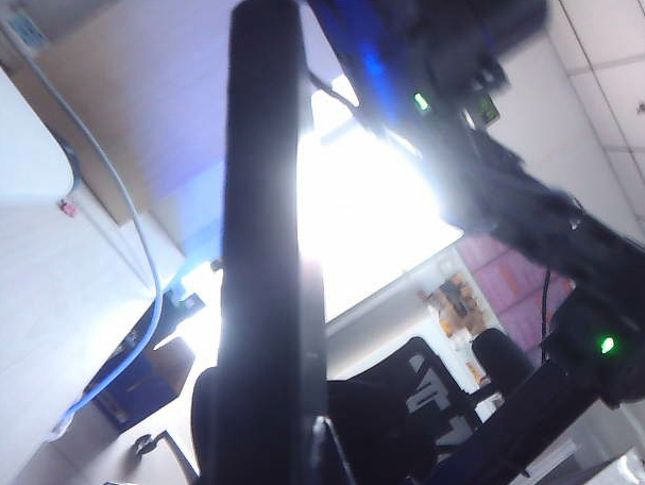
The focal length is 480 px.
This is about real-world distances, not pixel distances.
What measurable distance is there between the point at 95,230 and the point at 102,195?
0.06m

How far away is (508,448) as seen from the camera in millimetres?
454

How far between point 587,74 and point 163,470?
2946mm

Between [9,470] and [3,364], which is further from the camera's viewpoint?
[3,364]

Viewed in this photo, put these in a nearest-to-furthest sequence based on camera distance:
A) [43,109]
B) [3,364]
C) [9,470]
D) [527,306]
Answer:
[9,470] → [3,364] → [43,109] → [527,306]

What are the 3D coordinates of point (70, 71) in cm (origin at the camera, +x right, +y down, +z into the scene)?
(-27.2, -18.4, 52.7)

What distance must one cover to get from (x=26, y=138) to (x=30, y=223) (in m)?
0.08

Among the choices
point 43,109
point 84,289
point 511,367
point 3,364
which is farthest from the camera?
point 511,367

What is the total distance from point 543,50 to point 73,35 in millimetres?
3030

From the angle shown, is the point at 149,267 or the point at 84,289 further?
the point at 149,267

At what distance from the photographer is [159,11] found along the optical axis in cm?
52.4

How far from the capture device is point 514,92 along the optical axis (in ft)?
9.65

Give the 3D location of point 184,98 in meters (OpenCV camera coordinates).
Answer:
(-0.155, -0.161, 0.544)

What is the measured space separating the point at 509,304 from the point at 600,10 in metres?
1.75

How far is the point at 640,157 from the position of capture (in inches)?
110.97

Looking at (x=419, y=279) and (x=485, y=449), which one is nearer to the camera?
(x=485, y=449)

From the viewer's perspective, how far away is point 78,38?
1.712ft

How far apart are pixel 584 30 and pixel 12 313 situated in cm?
310.2

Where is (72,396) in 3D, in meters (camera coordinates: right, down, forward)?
(-0.178, 0.109, 0.349)

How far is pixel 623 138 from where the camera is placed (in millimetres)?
2851

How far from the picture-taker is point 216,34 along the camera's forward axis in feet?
1.75

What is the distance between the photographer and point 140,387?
1.44 m

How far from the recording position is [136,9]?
52.2cm
